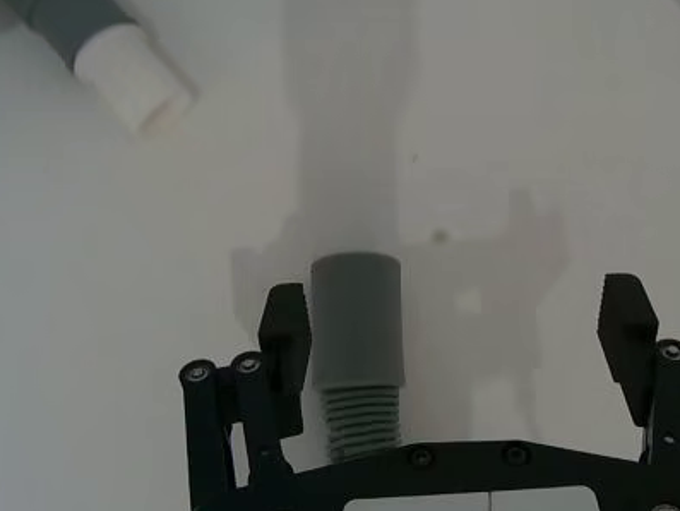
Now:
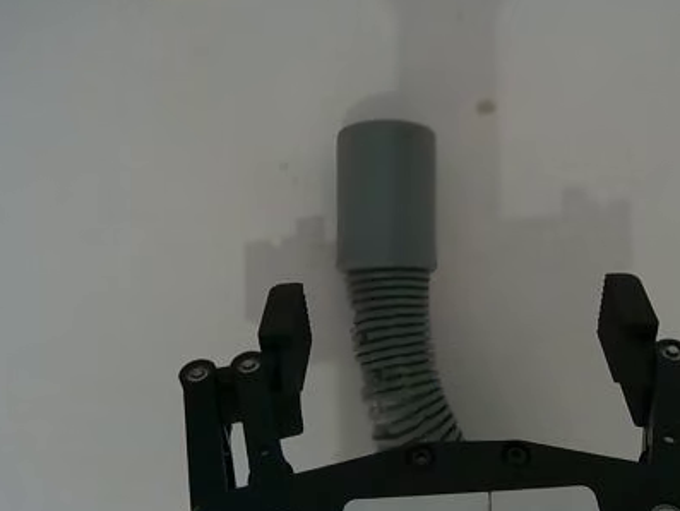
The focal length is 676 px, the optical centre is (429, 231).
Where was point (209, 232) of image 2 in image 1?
hidden
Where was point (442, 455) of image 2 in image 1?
on the gripper
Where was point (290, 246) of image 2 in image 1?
hidden
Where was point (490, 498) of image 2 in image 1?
on the gripper
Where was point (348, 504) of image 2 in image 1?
on the gripper
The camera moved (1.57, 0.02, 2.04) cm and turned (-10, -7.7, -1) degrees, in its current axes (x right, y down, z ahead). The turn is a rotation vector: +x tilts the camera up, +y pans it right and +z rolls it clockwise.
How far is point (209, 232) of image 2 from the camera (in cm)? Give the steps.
Same point in image 1: hidden, so can't triangulate
Depth by eye ~ 18.1 cm
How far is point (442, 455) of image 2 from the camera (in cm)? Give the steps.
Same point in image 1: it moves with the camera, so can't triangulate
Depth by eye ~ 11.7 cm
